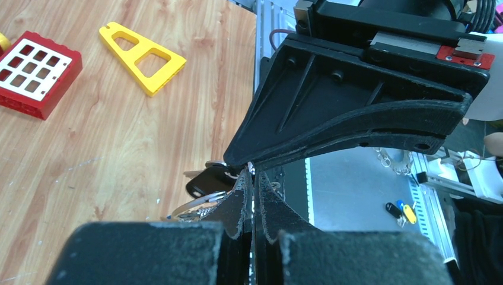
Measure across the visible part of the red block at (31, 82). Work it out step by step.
True size ≈ 10.0 cm
Edge pixels: (19, 111), (51, 40)
Size in pixels = √((51 − 19)² + (111 − 40)²) = 78 px
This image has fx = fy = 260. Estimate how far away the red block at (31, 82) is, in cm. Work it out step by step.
Distance = focal length × true size ÷ size in pixels = 260 × 10.0 ÷ 78 = 33.3 cm
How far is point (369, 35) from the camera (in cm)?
13.5
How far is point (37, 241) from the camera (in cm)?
27.8
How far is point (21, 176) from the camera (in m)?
0.29
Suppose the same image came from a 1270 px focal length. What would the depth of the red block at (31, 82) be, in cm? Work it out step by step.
Distance = focal length × true size ÷ size in pixels = 1270 × 10.0 ÷ 78 = 162.8 cm
